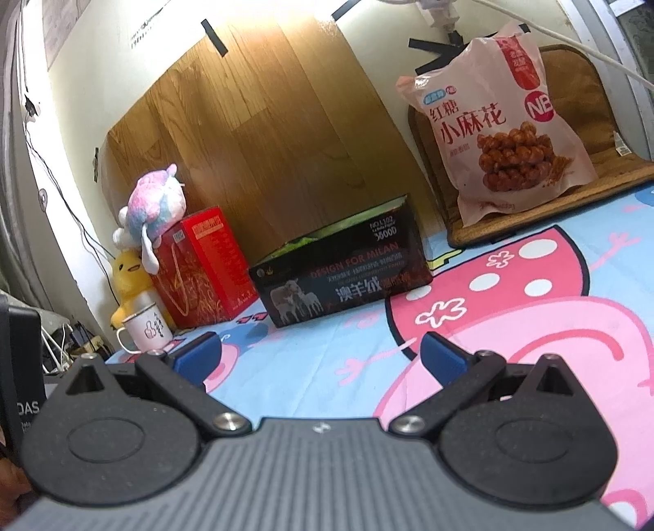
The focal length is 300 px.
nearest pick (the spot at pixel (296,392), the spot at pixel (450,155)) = The spot at pixel (296,392)
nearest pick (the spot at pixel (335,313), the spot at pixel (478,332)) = The spot at pixel (478,332)
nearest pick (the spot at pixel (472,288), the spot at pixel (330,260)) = The spot at pixel (472,288)
